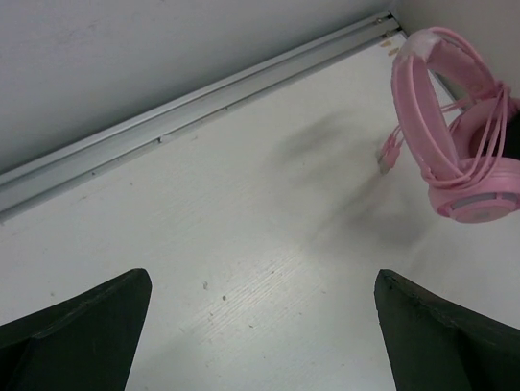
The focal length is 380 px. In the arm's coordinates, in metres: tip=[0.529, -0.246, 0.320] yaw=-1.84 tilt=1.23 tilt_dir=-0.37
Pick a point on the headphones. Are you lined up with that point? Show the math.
Headphones: at (478, 184)
Spot straight below the gripper: (193, 334)
Error right in the picture ≈ 0.254 m
Error up in the picture ≈ 0.135 m
Picture right, in the arm's axes = (cos(yaw), sin(yaw)) = (cos(-1.84), sin(-1.84)) = (-0.266, -0.964)
Picture up, in the arm's axes = (-sin(yaw), cos(yaw)) = (0.964, -0.266)
Move = error right × picture right + error up × picture up = 0.254 × (-0.266, -0.964) + 0.135 × (0.964, -0.266) = (0.063, -0.281) m
Target = tip + move = (0.529, -0.246) + (0.063, -0.281) = (0.592, -0.527) m
Distance to move = √(0.063² + (-0.281)²) = 0.288 m
Lined up (within 0.02 m)? 0.288 ≥ 0.02, so no
